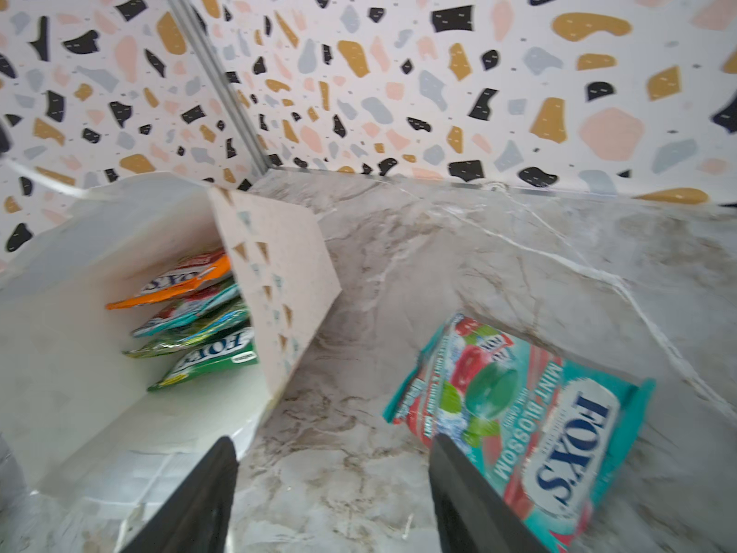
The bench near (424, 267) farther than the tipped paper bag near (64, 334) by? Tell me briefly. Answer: The bench near (424, 267) is farther by 18.3cm.
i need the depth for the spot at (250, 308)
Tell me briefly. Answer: I'd say 15.8cm.
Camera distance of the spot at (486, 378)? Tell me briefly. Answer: Maybe 26.8cm.
